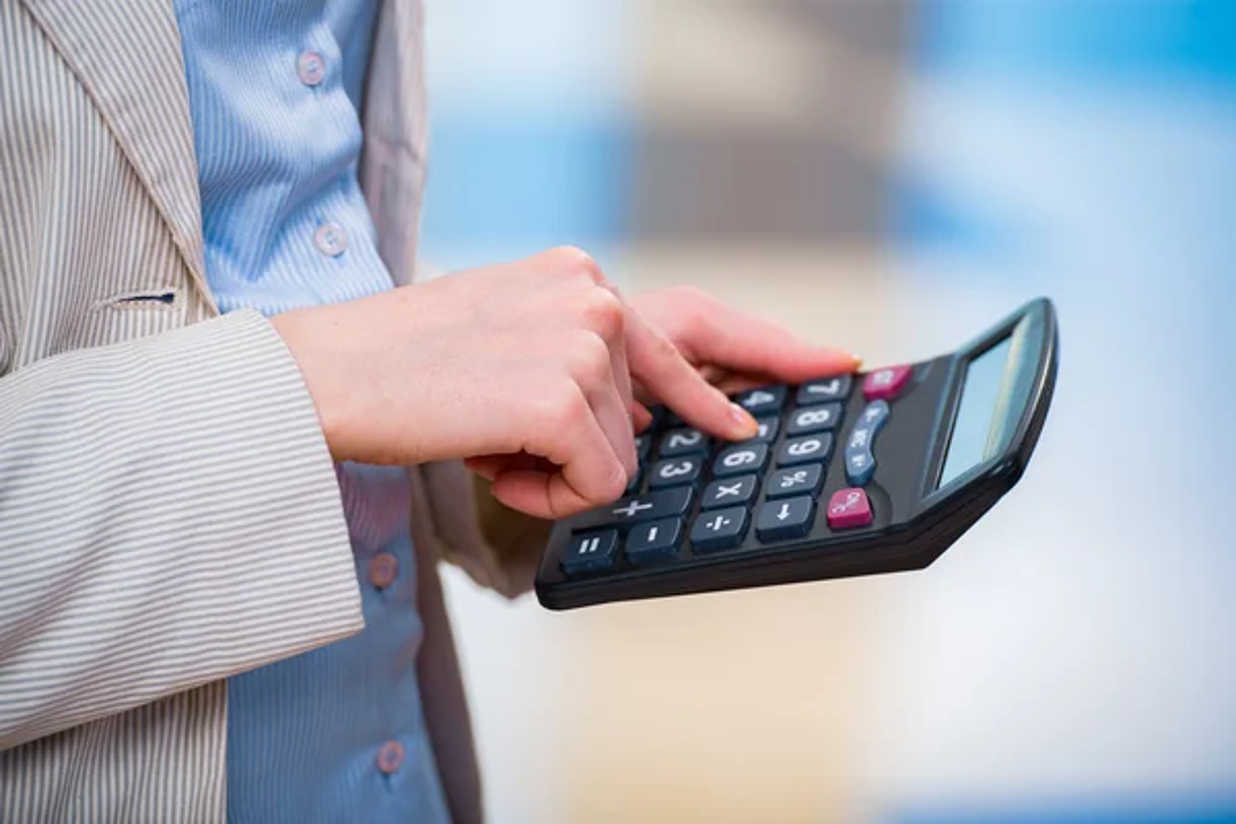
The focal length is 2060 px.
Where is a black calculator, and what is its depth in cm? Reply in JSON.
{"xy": [820, 476], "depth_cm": 62.3}
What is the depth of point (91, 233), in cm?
55.4
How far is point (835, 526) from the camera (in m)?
0.587
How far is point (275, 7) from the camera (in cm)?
60.9
